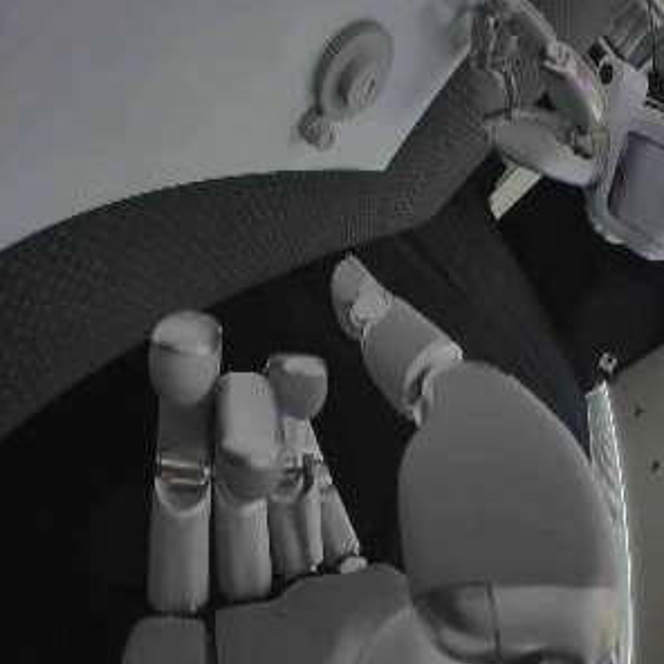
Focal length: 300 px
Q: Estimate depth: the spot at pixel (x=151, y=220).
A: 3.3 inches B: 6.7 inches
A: B
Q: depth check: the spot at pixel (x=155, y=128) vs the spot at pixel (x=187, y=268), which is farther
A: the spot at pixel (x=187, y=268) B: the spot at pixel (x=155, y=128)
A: A
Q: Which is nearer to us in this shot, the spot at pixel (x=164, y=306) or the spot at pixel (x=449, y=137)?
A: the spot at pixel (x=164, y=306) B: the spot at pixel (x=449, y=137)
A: A
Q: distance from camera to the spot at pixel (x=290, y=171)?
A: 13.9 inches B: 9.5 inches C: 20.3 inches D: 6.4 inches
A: B
